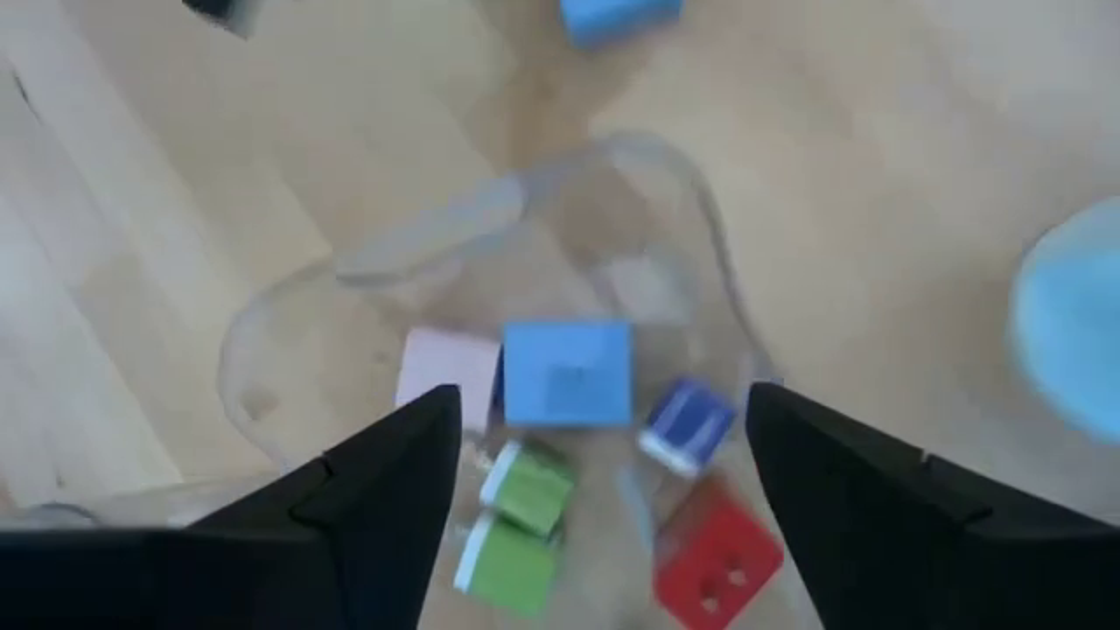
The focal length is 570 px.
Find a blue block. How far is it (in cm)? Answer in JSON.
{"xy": [566, 357], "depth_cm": 24.3}
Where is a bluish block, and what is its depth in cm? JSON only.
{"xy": [693, 413], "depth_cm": 23.4}
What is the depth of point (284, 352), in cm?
29.8
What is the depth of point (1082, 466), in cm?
23.4
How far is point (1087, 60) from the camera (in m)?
0.24
